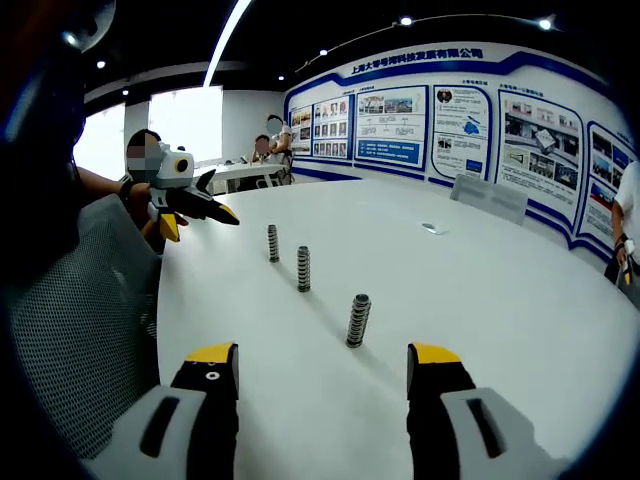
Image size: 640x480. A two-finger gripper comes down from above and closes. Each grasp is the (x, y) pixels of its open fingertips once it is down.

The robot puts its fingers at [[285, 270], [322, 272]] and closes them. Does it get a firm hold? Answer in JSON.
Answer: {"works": true}

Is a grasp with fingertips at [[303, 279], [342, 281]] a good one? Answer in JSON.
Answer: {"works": false, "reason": "slips"}

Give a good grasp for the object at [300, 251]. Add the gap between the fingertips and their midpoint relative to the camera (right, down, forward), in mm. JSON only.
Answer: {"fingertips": [[283, 266], [326, 275]], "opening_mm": 58, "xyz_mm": [-24, 30, 256]}

